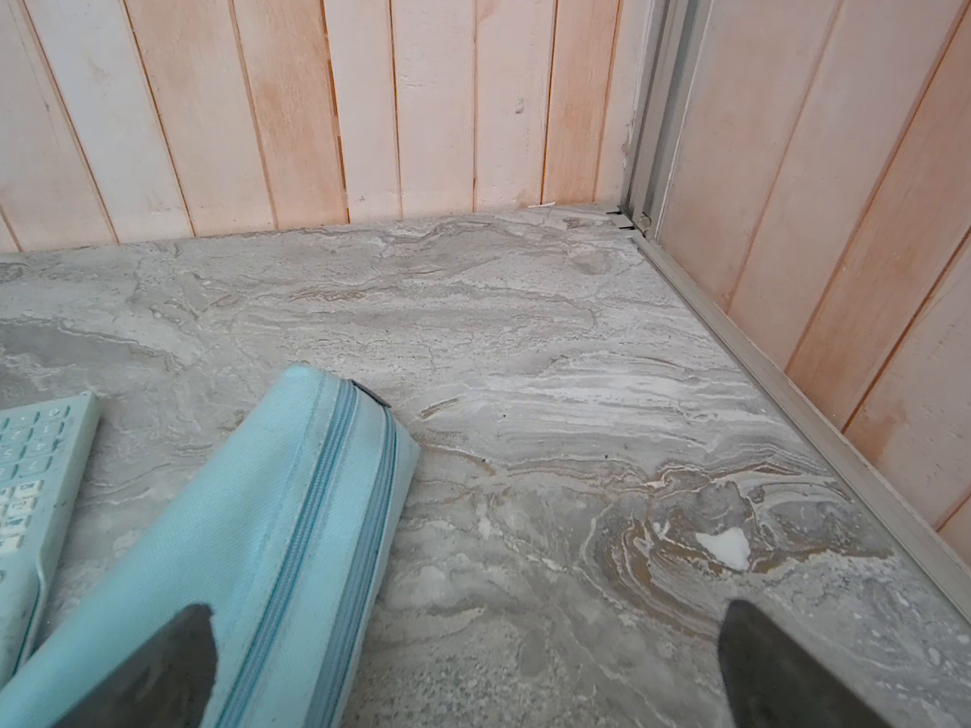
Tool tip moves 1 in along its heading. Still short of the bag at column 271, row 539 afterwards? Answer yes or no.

yes

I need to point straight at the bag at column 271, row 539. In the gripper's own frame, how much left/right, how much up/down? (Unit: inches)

2.4 in left and 1.7 in down

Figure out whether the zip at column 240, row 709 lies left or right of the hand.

left

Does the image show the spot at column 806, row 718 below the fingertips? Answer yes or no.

yes

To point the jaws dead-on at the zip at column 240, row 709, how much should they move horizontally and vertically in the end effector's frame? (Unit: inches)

2.3 in left and 2.2 in down

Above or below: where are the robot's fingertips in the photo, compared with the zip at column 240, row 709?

above

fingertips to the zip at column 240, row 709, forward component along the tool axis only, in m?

0.019 m

